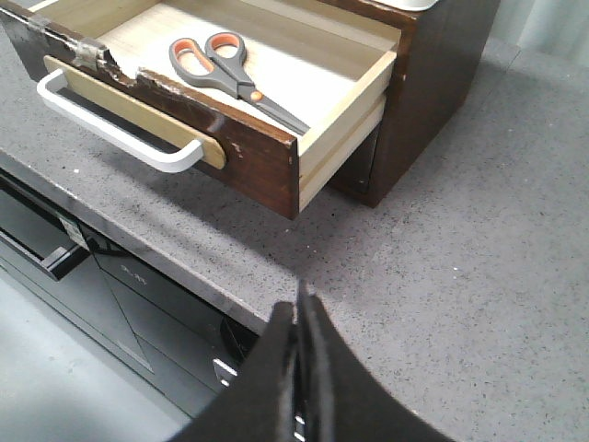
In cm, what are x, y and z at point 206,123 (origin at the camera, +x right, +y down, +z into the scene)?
(-5.9, -6.0, 31.3)

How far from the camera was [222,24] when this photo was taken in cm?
49.9

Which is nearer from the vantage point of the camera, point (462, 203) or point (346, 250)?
point (346, 250)

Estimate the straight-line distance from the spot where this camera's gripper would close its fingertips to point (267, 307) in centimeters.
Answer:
29.9

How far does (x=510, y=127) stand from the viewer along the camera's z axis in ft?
1.921

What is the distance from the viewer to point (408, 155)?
1.626 feet

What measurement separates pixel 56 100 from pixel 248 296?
0.228m

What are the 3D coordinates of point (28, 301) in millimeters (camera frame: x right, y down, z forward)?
(-792, 274, 1373)

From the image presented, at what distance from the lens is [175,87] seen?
313 millimetres

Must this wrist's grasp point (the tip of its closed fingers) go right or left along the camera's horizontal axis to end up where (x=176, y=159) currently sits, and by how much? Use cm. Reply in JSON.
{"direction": "left", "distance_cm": 8.5}

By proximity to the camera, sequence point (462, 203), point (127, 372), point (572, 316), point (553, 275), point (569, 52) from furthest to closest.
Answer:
point (127, 372) > point (569, 52) > point (462, 203) > point (553, 275) > point (572, 316)

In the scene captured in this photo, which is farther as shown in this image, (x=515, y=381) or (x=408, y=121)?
(x=408, y=121)

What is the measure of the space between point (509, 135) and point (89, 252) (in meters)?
0.613

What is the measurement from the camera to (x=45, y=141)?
55.0cm

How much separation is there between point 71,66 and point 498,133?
19.12 inches

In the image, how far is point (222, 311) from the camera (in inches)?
19.38

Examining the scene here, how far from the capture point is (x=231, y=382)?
3.04 inches

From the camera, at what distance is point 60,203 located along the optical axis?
52.8 cm

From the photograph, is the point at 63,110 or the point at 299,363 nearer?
the point at 299,363

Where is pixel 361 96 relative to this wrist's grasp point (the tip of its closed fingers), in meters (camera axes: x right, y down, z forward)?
(0.049, -0.117, 0.222)

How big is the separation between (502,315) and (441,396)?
0.326 feet

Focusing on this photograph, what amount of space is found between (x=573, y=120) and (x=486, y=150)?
0.146m

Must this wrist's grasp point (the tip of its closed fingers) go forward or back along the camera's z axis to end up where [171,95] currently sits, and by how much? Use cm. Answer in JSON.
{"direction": "forward", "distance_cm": 20.0}

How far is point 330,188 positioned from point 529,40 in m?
0.464

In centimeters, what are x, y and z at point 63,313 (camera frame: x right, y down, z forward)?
(-63.8, 28.8, 127.5)

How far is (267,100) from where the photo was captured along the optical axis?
40.6cm

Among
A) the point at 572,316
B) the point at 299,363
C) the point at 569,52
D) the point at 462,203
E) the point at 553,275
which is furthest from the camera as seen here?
the point at 569,52
